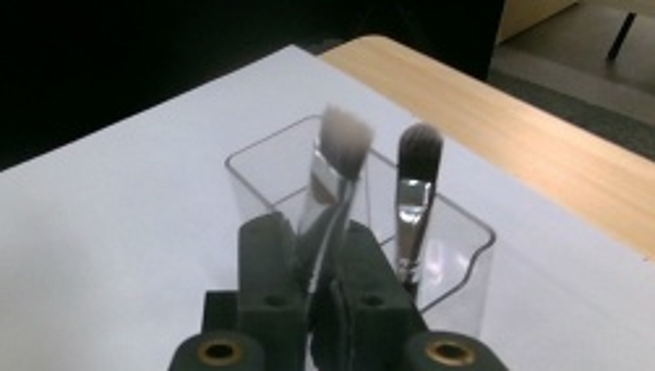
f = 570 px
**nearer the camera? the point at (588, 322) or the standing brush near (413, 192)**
the standing brush near (413, 192)

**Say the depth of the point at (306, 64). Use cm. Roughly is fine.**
57 cm

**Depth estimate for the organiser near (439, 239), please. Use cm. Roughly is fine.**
25 cm

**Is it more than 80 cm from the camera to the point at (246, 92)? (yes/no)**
no

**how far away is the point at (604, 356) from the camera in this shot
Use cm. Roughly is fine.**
30 cm

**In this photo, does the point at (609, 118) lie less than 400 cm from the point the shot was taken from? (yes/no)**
yes

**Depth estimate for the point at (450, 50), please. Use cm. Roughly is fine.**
146 cm

